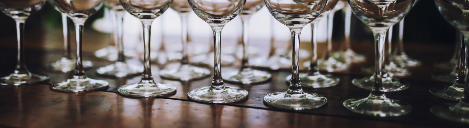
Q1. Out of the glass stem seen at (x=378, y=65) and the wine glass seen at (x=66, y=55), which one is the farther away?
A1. I'd go with the wine glass.

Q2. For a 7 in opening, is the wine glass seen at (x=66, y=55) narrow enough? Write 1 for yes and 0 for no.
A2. 1

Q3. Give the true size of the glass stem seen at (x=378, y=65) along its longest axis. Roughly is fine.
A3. Best guess, 3 in.

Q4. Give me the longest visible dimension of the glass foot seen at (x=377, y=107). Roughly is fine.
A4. 3 in or so.

